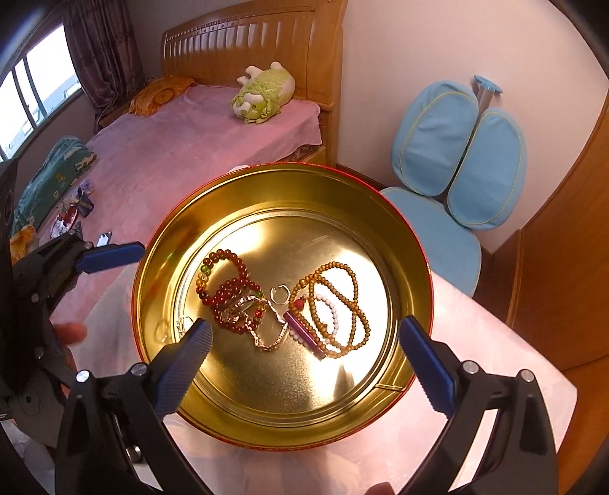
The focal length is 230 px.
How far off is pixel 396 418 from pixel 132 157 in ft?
4.33

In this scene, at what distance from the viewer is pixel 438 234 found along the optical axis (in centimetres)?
65.8

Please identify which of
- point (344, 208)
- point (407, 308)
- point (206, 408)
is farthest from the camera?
point (344, 208)

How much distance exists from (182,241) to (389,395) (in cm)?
26.1

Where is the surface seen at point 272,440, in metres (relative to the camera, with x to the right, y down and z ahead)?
(-0.027, 0.145, 0.137)

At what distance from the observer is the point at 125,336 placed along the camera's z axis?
0.22 meters

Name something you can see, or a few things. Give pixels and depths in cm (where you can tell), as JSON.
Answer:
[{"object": "purple tube pendant", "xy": [305, 333], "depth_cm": 21.5}, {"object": "round gold tin", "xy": [411, 244], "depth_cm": 19.5}, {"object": "dark red bead bracelet", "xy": [231, 294]}, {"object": "gold chain", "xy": [267, 339]}, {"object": "white bead strand", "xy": [332, 308]}, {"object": "pink-clothed desk", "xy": [495, 343], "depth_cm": 20.8}]

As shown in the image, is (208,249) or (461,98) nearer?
(208,249)

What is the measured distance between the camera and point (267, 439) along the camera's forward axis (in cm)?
13.7

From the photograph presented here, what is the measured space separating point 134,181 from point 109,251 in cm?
88.3

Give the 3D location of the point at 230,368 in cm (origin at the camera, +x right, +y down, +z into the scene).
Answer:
(-7.9, 11.8, 21.0)

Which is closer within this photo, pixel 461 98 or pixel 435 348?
pixel 435 348

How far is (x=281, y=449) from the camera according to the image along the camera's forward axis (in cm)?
11.3

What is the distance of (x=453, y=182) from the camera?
0.61m

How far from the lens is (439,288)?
0.25m

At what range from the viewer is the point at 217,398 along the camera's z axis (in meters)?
0.19

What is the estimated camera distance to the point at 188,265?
25.8 centimetres

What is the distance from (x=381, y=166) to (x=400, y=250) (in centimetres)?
107.9
